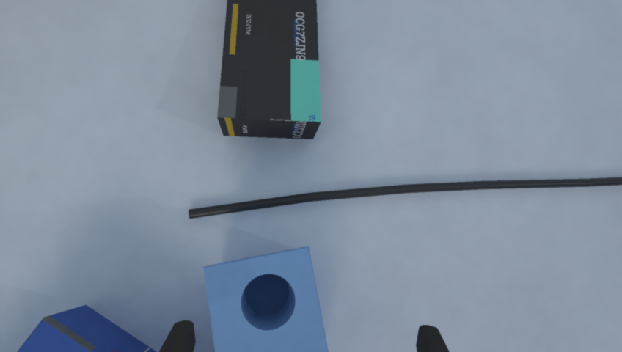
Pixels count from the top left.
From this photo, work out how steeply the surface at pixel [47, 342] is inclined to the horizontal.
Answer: around 0 deg
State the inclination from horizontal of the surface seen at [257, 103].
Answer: around 12 deg
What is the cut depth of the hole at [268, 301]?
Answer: around 36 mm
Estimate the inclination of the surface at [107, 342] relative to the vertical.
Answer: around 0 deg
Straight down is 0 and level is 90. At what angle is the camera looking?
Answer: around 13 deg
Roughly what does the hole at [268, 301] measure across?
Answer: around 21 mm
